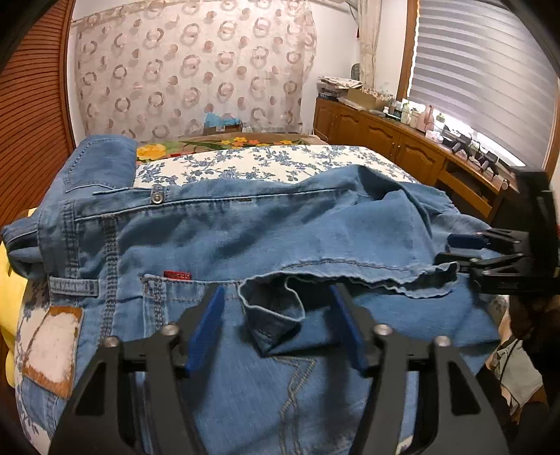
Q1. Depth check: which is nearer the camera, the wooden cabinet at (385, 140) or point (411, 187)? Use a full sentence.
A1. Between the wooden cabinet at (385, 140) and point (411, 187), the lens is nearest to point (411, 187).

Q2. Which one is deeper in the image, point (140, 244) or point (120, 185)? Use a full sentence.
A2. Measured from the camera, the farther of point (120, 185) and point (140, 244) is point (120, 185).

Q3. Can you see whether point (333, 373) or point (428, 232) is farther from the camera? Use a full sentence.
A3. Of the pair point (333, 373) and point (428, 232), the one farther out is point (428, 232).

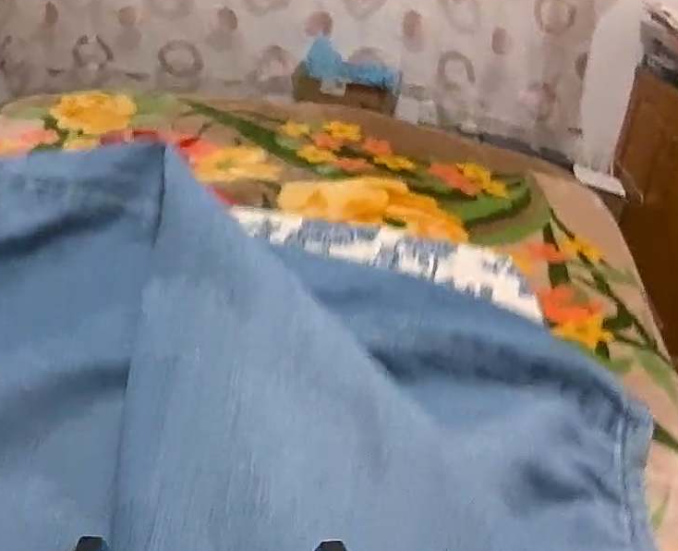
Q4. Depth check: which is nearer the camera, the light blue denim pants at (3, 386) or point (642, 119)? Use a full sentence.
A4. Between the light blue denim pants at (3, 386) and point (642, 119), the lens is nearest to the light blue denim pants at (3, 386).

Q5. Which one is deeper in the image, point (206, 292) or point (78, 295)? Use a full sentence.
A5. Measured from the camera, the farther of point (78, 295) and point (206, 292) is point (78, 295).

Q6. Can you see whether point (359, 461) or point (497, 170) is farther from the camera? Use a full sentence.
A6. Of the pair point (359, 461) and point (497, 170), the one farther out is point (497, 170).

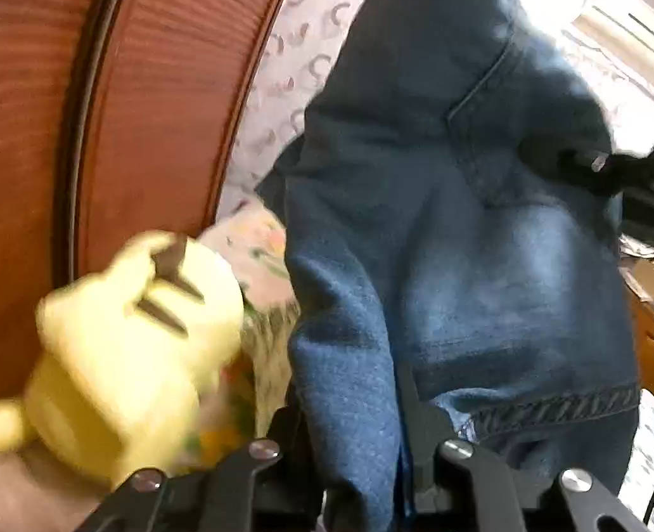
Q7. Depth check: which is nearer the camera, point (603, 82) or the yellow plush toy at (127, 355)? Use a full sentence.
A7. Between point (603, 82) and the yellow plush toy at (127, 355), the lens is nearest to the yellow plush toy at (127, 355).

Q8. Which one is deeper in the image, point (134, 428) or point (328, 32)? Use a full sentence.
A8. Measured from the camera, the farther of point (328, 32) and point (134, 428) is point (328, 32).

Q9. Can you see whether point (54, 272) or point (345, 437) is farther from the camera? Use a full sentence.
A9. Of the pair point (54, 272) and point (345, 437), the one farther out is point (54, 272).

